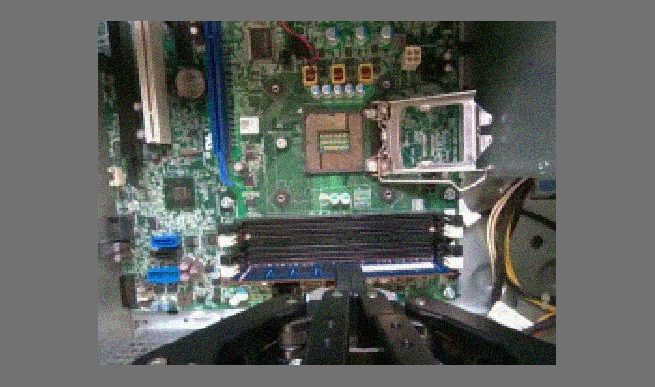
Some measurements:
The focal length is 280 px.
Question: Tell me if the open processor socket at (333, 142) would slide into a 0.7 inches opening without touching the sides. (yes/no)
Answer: no

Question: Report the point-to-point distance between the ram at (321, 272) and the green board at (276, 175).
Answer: 2.9 inches

